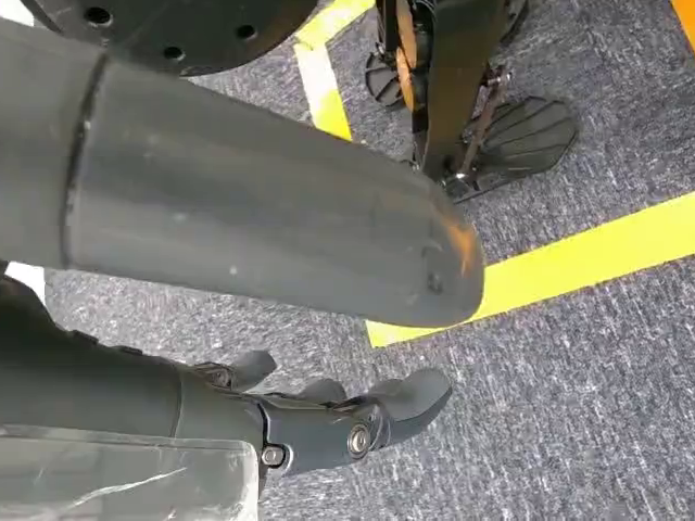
Input: What's the depth of the surface at [678, 173] in this frame?
Output: Around 55.8 cm
Input: Is the camera closer to the surface at [649, 461] than to the surface at [490, 26]? Answer yes or no.
Output: No
Input: Given the surface at [522, 192] and the surface at [223, 334], return the one closer to the camera.
Output: The surface at [522, 192]
Input: How far does the camera sit from the surface at [658, 496]?
Output: Around 54.2 cm
